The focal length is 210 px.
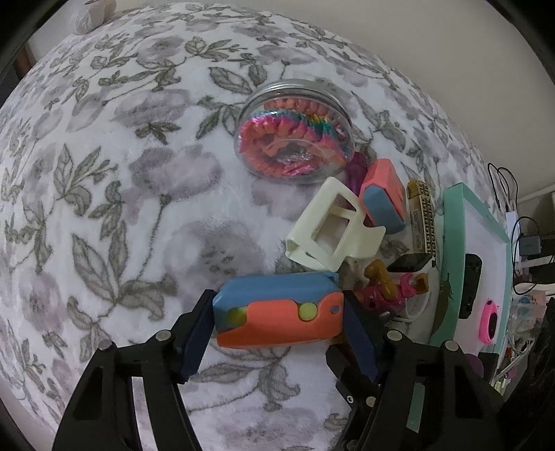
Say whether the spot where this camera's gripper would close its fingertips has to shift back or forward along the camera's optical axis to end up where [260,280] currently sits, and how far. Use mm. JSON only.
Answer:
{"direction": "back", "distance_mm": 19}

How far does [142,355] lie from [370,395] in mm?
109

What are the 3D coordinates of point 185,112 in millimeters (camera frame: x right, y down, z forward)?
(-75, -103, 141)

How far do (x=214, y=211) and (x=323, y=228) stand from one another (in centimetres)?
7.0

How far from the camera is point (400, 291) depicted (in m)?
0.115

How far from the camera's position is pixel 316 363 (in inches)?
5.18

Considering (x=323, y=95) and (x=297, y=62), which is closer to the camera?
(x=323, y=95)

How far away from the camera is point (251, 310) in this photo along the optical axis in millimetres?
102

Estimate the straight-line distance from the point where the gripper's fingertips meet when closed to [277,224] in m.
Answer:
0.046

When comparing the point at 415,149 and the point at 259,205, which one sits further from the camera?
the point at 415,149

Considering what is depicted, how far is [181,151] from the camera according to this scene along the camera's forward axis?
13.6 cm

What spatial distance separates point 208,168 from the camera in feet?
0.454

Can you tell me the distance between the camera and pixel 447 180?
205 millimetres

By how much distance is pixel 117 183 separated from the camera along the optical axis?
12.1 cm

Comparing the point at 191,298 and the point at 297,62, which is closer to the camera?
the point at 191,298

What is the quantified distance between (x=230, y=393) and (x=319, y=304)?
3.56 inches

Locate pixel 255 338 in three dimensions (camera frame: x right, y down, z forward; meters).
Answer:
(-0.011, 0.051, 0.100)

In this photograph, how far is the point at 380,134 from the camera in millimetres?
184

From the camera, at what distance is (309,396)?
0.412 feet

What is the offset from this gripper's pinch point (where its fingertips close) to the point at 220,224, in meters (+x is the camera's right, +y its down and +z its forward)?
(-0.036, -0.044, 0.003)

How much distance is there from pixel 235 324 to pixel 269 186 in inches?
3.66

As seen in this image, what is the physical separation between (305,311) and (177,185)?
0.373 ft

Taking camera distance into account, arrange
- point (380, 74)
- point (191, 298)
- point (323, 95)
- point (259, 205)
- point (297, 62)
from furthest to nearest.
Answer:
point (380, 74) → point (297, 62) → point (259, 205) → point (191, 298) → point (323, 95)

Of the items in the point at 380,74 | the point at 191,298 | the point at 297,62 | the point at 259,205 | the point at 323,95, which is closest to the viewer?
the point at 323,95

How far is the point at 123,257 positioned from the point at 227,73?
187 mm

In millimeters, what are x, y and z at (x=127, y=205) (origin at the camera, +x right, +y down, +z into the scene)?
(-104, -23, 121)

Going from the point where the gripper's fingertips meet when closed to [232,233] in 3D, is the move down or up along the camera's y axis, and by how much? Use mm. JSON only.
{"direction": "up", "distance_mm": 38}
